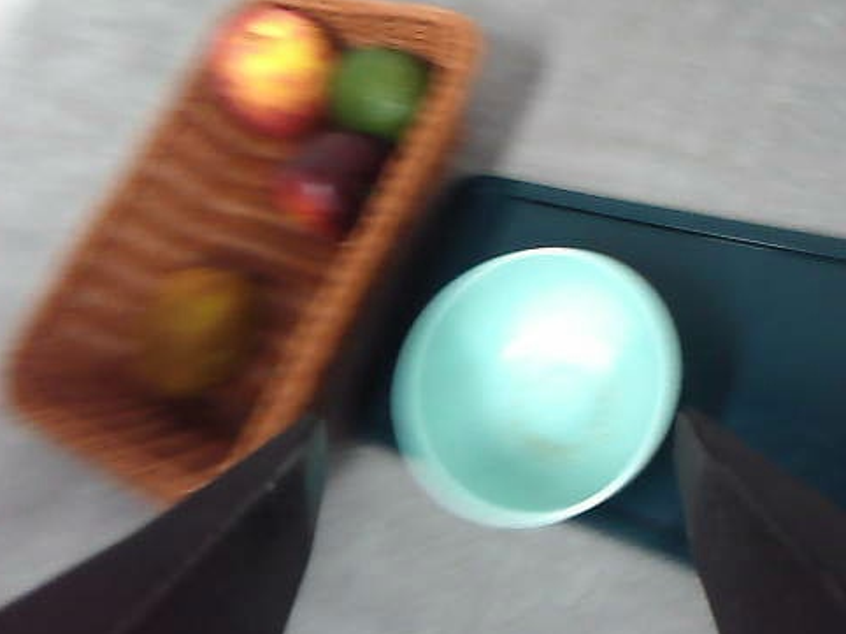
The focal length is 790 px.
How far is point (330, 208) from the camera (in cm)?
42.4
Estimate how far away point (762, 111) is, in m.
0.43
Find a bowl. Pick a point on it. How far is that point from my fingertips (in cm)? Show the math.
Where the fingertips would meet: at (503, 438), depth: about 12.3 cm
Bowl: at (537, 385), depth: about 39.7 cm
Ahead = object depth - fingertip depth = 39.7 - 12.3 = 27.4 cm
Right of the fingertips: about 2.0 cm
Down from the fingertips: about 3.9 cm
Distance = sqrt(ahead^2 + right^2 + down^2) = sqrt(27.4^2 + 2.0^2 + 3.9^2) = 27.7 cm
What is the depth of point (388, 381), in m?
0.43
